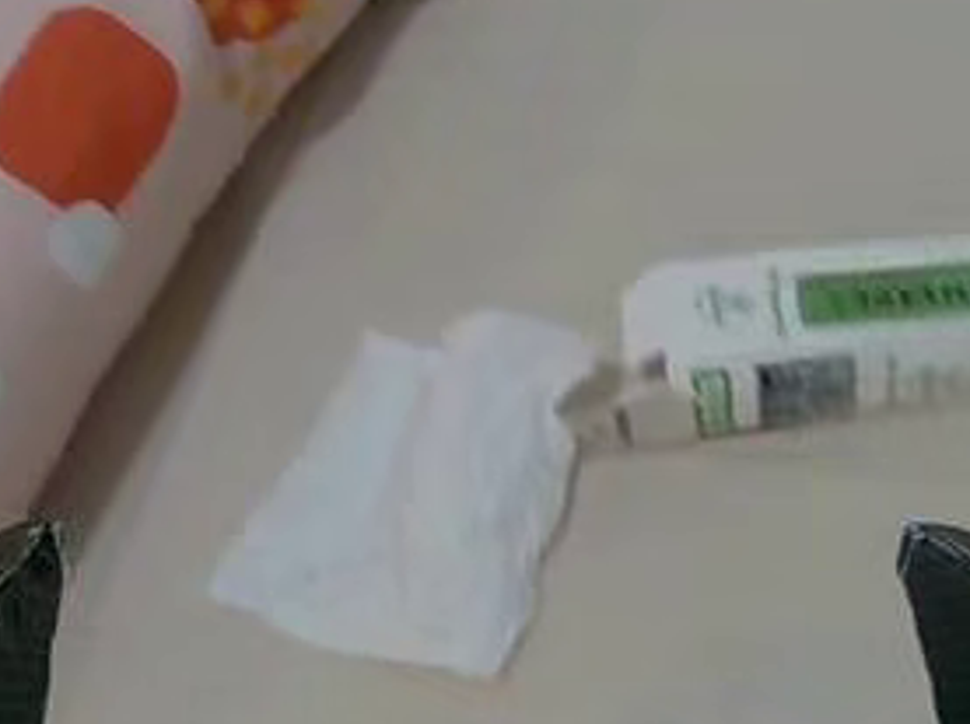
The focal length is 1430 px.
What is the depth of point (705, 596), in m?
0.334
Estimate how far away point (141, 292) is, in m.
0.413
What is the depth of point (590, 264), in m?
0.415
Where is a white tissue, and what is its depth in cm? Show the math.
Location: (400, 540)
Opposite edges: (355, 653), (455, 321)
Apparent size = √((455 − 355)² + (653 − 321)²) = 347 px
True size ≈ 8.9 cm
Depth = focal length × true size ÷ apparent size = 1430 × 8.9 ÷ 347 = 36.7 cm
